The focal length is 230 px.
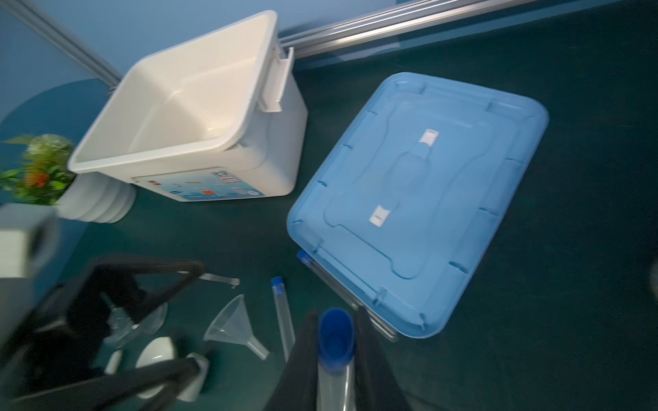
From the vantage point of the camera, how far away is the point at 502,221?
0.908ft

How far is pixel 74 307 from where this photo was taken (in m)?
0.157

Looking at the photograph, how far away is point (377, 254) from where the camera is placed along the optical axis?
305mm

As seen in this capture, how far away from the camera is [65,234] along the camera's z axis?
535 mm

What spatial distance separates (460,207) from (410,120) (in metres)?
0.154

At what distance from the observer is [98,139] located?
1.218ft

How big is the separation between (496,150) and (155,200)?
2.160 ft

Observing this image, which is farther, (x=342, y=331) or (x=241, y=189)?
(x=241, y=189)

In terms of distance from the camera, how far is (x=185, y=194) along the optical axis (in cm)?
42.1

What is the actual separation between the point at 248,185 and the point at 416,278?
0.876 feet

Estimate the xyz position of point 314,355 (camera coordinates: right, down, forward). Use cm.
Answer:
(-0.5, 4.3, 6.3)

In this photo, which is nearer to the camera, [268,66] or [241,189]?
[268,66]

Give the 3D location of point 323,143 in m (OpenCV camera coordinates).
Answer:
(-0.015, -0.076, 0.427)

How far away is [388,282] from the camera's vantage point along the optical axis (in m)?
0.287

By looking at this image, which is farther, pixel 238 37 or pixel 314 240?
pixel 238 37

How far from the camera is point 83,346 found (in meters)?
0.158

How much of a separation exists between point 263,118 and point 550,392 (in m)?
0.397
